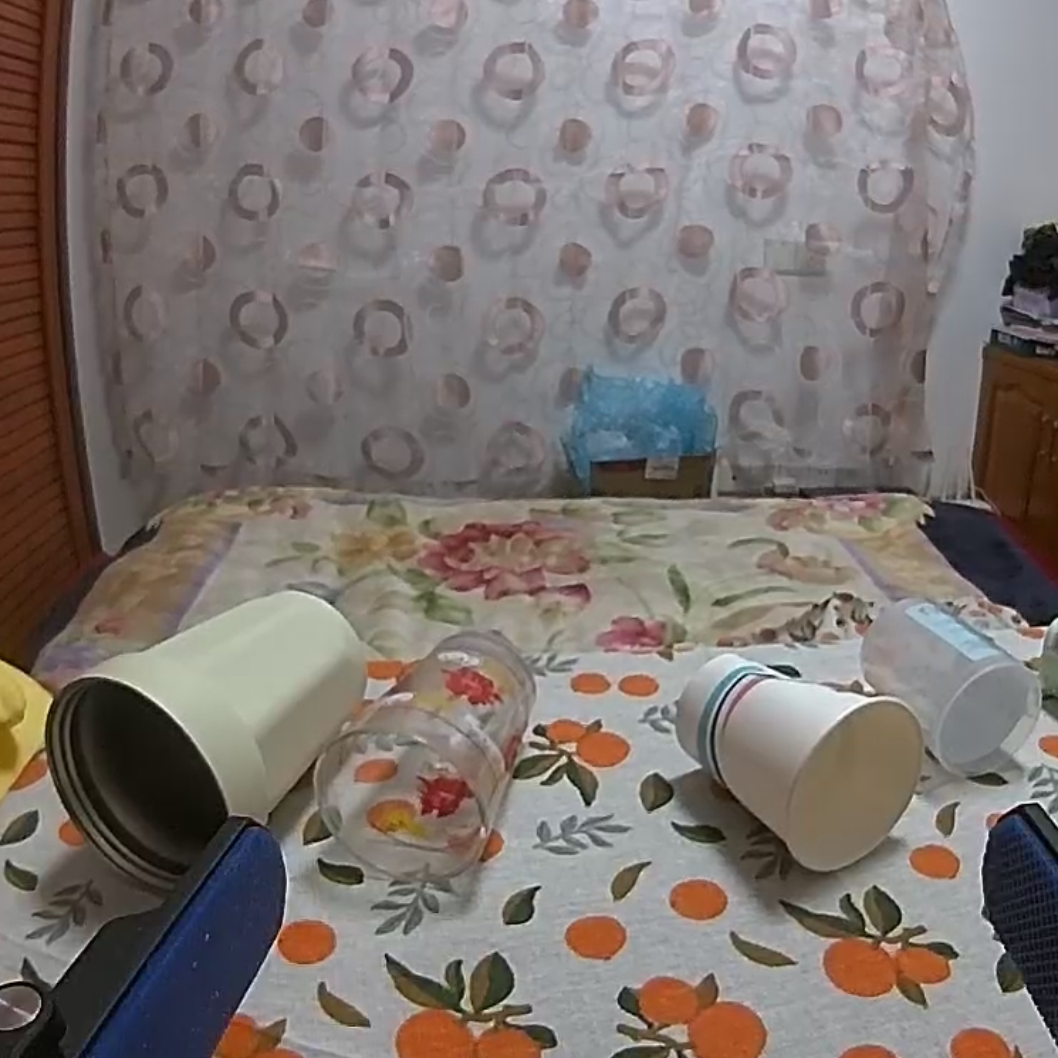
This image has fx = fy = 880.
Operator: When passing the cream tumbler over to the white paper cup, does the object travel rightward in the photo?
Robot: Yes
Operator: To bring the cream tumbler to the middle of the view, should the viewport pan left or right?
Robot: Left
